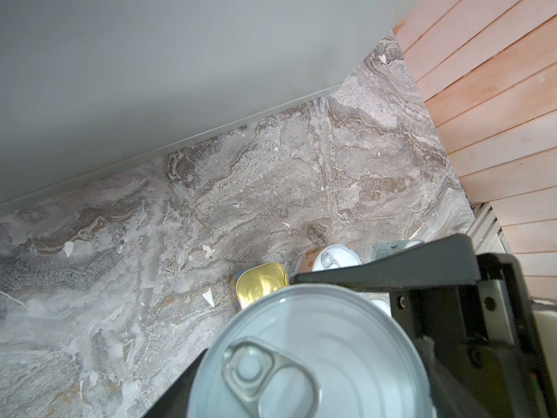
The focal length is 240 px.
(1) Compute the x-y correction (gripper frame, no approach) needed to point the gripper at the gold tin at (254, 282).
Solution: It's 5.6 centimetres to the left and 7.8 centimetres down in the gripper's frame.
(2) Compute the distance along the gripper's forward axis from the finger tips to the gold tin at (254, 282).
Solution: 13.6 centimetres from the fingertips.
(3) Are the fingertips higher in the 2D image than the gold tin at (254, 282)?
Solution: No.
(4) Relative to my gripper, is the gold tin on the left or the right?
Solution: The answer is left.
